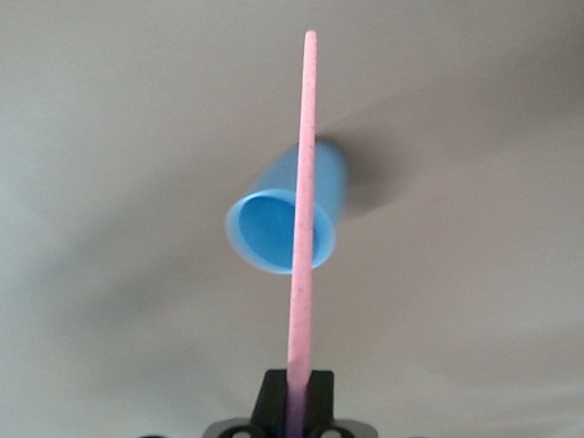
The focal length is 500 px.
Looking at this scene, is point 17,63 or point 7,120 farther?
point 7,120

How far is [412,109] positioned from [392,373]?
34.9 centimetres

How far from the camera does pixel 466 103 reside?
1.257 ft

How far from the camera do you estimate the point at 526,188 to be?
40.9 cm

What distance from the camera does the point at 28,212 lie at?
62.2cm

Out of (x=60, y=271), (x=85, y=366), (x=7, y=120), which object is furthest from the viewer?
(x=85, y=366)

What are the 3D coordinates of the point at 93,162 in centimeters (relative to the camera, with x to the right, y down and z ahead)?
(-20.8, -6.0, 54.1)

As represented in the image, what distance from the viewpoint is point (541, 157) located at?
38.9 centimetres

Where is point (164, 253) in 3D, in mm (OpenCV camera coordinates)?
(-147, 41, 595)

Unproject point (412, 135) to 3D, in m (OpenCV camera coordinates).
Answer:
(0.102, -0.071, 0.413)

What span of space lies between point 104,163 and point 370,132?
0.287 m

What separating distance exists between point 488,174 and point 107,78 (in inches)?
13.98

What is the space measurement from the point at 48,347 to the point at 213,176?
1.623ft

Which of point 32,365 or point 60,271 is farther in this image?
point 32,365

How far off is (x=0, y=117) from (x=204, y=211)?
9.20 inches

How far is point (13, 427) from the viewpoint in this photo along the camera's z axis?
1053mm

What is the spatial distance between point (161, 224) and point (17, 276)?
28.5 cm

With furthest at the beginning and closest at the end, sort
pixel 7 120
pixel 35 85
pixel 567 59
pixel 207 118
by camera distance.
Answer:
pixel 7 120 → pixel 35 85 → pixel 207 118 → pixel 567 59

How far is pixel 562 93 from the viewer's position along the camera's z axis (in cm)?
35.6

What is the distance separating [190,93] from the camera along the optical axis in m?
0.455

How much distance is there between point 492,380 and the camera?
0.563 m

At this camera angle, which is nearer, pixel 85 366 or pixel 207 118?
pixel 207 118

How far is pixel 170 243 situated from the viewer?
1.910 ft
